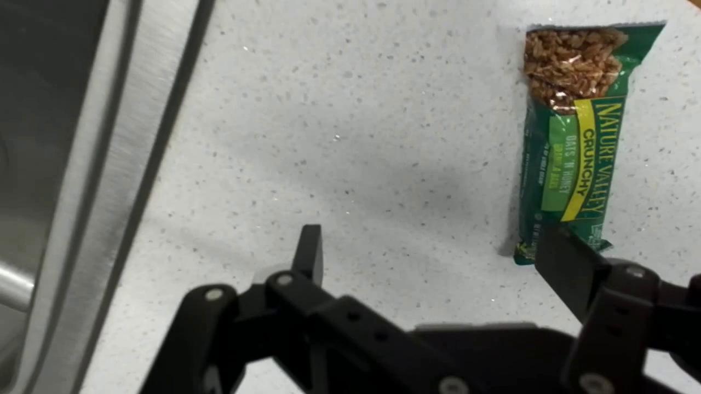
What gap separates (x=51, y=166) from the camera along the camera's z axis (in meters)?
0.381

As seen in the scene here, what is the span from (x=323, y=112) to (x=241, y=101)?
45 mm

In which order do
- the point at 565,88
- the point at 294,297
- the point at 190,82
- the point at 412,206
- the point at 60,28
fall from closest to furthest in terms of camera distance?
1. the point at 294,297
2. the point at 565,88
3. the point at 190,82
4. the point at 412,206
5. the point at 60,28

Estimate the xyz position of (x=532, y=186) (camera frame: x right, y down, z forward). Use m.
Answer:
(0.097, -0.003, 0.218)

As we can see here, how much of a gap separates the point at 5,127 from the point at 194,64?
28.3cm

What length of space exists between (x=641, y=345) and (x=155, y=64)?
0.229m

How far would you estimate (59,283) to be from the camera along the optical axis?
0.894 feet

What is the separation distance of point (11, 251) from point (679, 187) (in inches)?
22.75

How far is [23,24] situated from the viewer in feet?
1.082

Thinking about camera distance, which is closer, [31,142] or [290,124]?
[290,124]

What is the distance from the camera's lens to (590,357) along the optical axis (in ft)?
0.247

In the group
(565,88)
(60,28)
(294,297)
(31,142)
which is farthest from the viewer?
(31,142)

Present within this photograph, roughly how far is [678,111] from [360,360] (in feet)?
0.758

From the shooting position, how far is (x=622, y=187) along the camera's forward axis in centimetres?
23.3

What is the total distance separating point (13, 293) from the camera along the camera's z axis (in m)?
0.410

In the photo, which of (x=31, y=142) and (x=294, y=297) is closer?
(x=294, y=297)

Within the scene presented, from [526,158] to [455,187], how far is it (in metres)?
0.042

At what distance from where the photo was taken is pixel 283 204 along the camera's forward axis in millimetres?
244

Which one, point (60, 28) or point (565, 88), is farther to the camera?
point (60, 28)

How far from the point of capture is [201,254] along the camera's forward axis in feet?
0.855

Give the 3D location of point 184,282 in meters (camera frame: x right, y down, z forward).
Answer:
(-0.115, 0.061, 0.270)

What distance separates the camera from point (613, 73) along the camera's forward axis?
189mm

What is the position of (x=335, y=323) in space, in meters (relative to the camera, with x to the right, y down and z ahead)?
(-0.004, 0.029, 0.088)
